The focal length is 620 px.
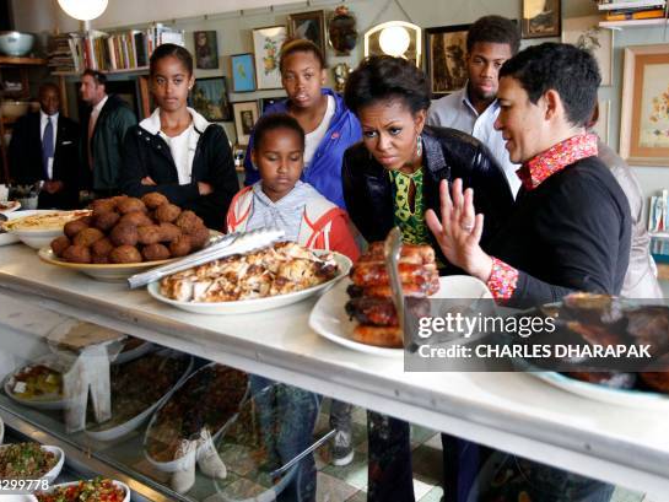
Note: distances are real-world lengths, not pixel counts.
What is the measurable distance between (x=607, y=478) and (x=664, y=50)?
153 inches

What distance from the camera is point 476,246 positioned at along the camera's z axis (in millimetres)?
1268

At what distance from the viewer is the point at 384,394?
40.2 inches

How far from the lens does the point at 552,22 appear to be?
13.8 ft

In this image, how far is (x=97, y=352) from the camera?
2.08 m

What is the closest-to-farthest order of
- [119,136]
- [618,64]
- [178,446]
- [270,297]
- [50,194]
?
[270,297] → [178,446] → [618,64] → [119,136] → [50,194]

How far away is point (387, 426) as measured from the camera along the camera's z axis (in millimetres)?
1280

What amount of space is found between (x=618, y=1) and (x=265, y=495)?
11.8 ft

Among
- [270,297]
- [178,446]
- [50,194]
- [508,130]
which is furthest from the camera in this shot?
[50,194]

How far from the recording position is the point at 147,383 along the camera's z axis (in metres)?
2.00

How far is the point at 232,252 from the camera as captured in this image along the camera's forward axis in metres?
1.44

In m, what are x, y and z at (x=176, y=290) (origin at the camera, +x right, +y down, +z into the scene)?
(-0.34, 0.08, 1.34)

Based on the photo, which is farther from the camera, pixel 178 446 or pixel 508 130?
pixel 178 446

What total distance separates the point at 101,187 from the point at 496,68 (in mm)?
3948

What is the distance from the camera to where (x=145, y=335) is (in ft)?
4.71

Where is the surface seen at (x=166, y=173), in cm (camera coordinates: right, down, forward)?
(-88, -41, 327)

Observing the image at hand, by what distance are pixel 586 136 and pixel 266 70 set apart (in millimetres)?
4597

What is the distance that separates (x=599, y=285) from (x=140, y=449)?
147 cm

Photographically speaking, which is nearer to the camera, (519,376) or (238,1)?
(519,376)

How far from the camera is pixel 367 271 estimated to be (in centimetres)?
116

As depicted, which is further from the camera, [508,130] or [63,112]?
[63,112]

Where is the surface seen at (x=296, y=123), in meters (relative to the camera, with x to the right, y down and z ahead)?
(-0.15, -0.51, 2.46)

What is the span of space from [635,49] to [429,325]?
377 centimetres
